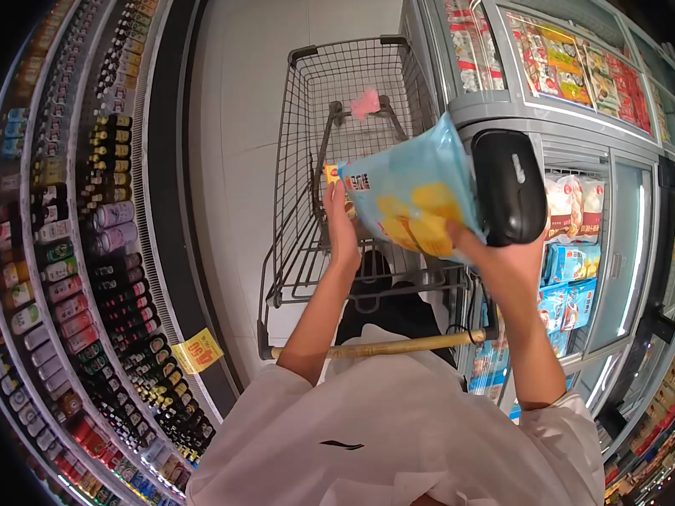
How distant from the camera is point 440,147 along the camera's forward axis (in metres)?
0.18

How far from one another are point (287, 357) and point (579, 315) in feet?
3.98

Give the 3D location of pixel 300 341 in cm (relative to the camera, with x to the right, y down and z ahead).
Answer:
(-5.9, 13.5, 37.9)

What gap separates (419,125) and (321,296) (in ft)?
2.28

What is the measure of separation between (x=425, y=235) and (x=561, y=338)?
4.122 feet

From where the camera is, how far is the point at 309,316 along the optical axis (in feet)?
1.26

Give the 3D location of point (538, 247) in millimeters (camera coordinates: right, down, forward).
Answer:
(179, -4, 181)

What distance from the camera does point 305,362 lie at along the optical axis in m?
0.36

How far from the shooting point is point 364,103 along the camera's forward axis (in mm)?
824

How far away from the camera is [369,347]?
488 millimetres

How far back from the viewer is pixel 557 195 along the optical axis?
0.65 meters

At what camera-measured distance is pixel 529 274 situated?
0.18 m

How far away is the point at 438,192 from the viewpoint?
213 millimetres

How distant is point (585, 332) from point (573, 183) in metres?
0.73

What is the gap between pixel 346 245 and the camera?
0.38 meters

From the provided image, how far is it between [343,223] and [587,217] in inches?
39.17

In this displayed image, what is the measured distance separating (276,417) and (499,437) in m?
0.26

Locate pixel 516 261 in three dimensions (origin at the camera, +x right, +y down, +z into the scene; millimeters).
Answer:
(153, 8, 185)
